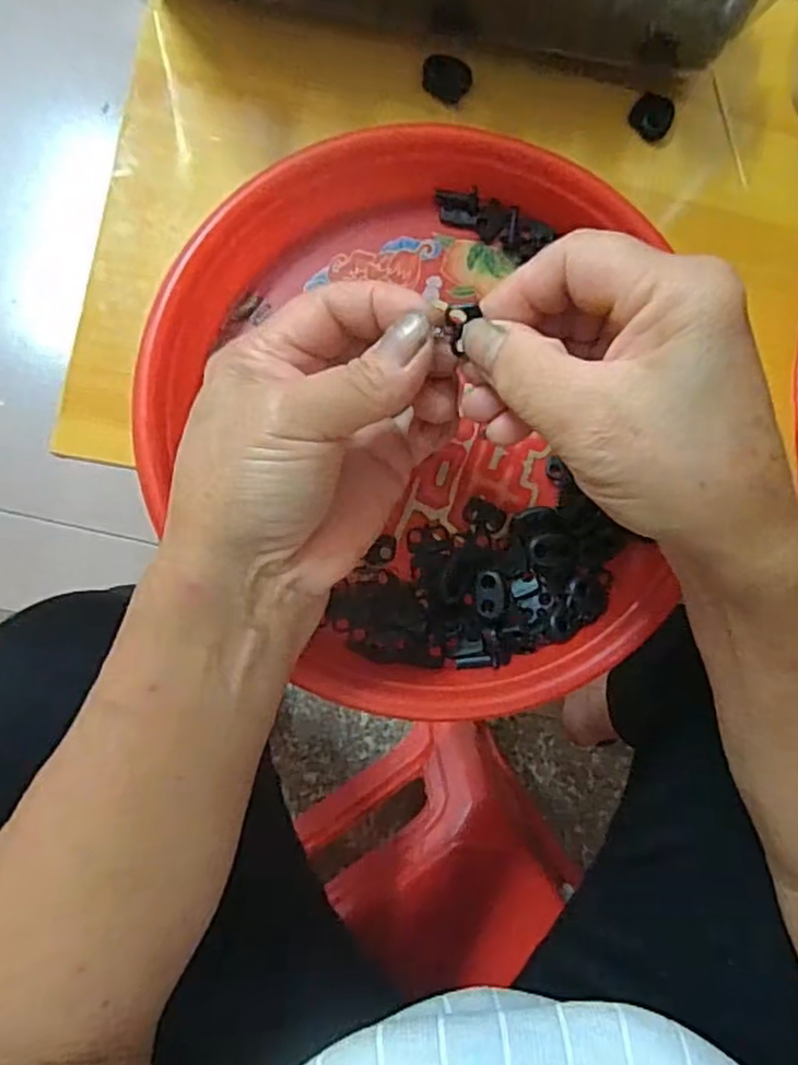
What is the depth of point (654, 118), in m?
0.331
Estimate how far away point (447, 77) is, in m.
0.316
